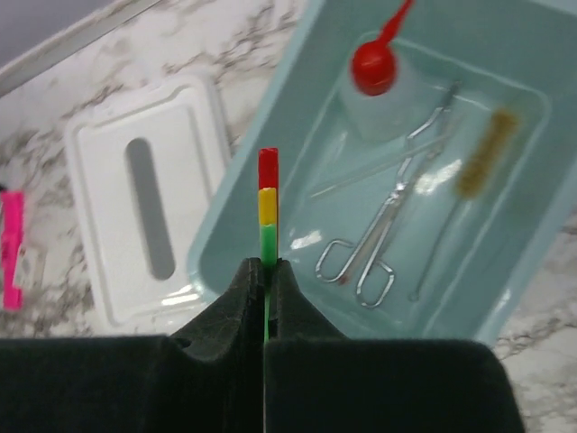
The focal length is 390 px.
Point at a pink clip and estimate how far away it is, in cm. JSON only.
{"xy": [13, 198], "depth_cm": 51.8}
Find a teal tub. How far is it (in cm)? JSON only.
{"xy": [548, 58], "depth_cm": 28.8}
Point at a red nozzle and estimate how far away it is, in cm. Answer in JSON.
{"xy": [373, 62], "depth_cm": 26.3}
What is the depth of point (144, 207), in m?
0.460
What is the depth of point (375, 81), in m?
0.274
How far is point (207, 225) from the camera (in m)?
0.297
